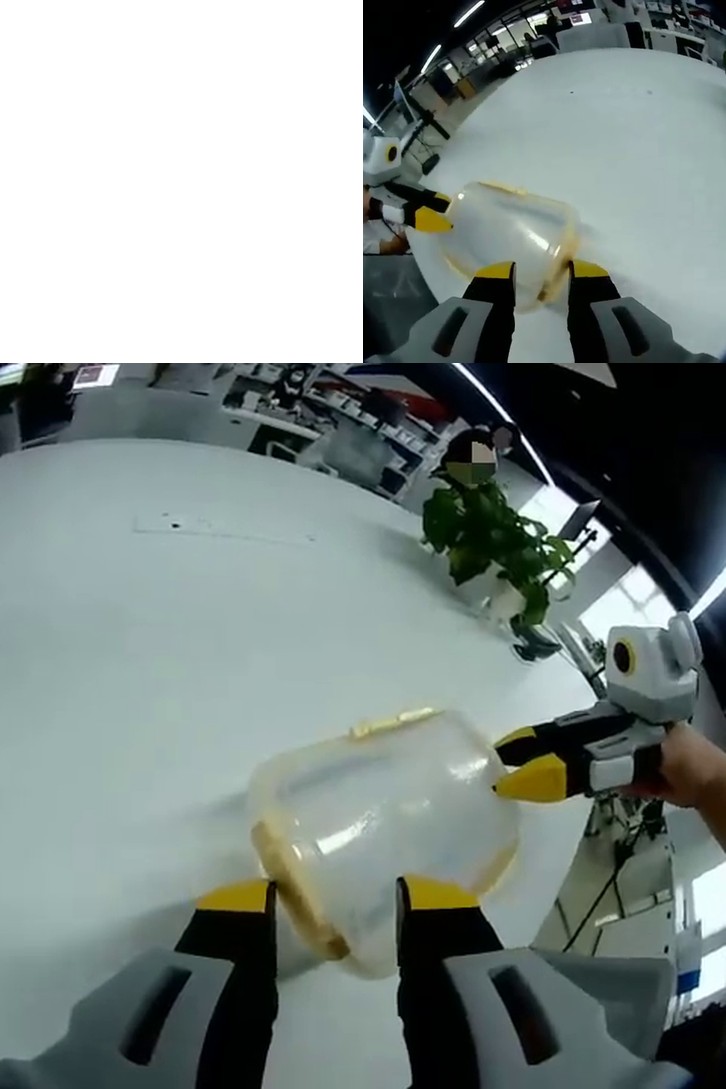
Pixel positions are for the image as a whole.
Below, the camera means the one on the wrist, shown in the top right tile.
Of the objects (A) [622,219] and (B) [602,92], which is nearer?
(A) [622,219]

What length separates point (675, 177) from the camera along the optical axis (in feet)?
0.565

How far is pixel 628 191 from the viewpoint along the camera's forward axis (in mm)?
194

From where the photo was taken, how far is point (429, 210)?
0.519 ft

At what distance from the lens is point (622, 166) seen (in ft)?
0.713

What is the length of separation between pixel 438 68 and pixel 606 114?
598.6cm

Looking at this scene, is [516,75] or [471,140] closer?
[471,140]

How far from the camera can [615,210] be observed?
188 mm

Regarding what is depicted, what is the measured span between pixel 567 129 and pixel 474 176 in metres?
0.229

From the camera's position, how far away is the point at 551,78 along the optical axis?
0.516 meters

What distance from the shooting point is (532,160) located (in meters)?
0.297

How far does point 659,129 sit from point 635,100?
10.6 cm

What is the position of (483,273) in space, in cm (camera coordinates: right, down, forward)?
(-3.6, 5.5, 8.0)

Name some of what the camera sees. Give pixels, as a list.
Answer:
- container [507, 233]

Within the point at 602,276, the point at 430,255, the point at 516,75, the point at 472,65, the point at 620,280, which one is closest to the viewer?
the point at 602,276

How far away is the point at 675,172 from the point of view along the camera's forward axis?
17.5cm

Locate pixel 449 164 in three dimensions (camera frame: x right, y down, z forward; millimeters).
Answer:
(-299, -56, 442)

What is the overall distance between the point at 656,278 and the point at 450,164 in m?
0.550
